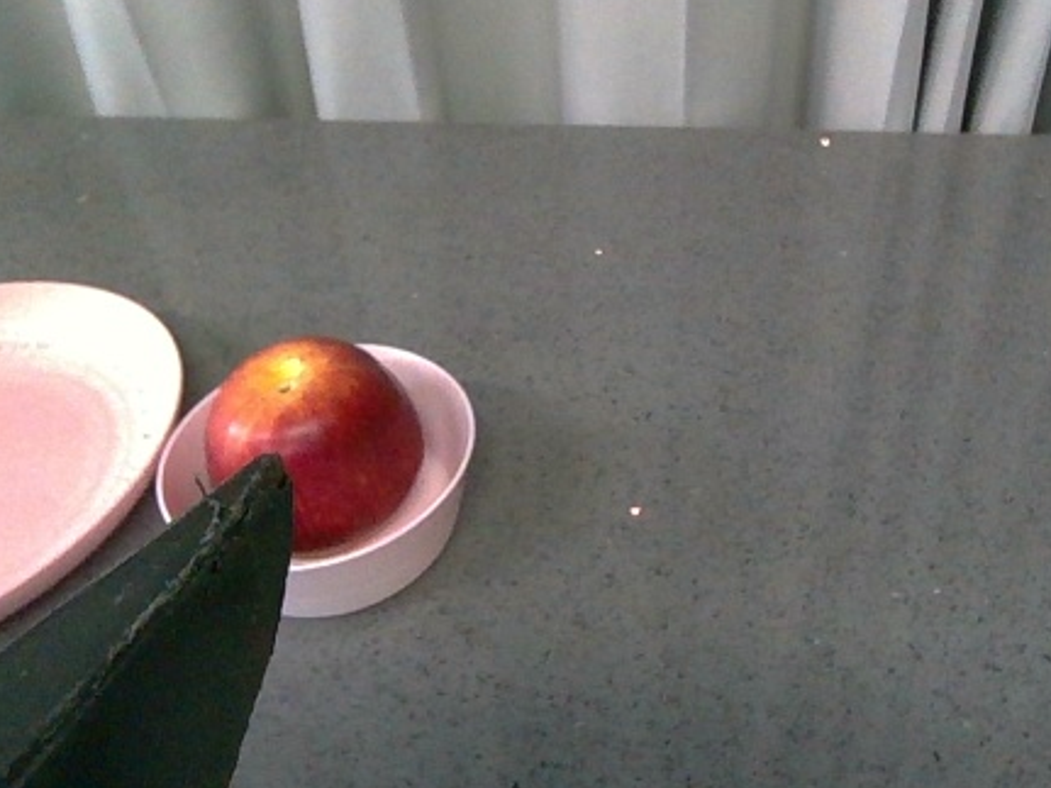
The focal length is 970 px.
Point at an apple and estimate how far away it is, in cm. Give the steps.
Location: (310, 401)
Edges: (234, 372), (398, 506)
Span in pixels = √((398 - 234)² + (506 - 372)²) = 212 px
Actual span ≈ 7.9 cm
Depth = focal length × actual span / span in pixels = 970 × 7.9 / 212 = 36.1 cm
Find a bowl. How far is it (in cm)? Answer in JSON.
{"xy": [337, 581], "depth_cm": 34.3}
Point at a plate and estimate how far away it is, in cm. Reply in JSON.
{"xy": [3, 413], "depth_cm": 45.7}
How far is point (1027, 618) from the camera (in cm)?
36.3
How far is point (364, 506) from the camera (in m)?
0.358
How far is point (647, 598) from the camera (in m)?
0.372
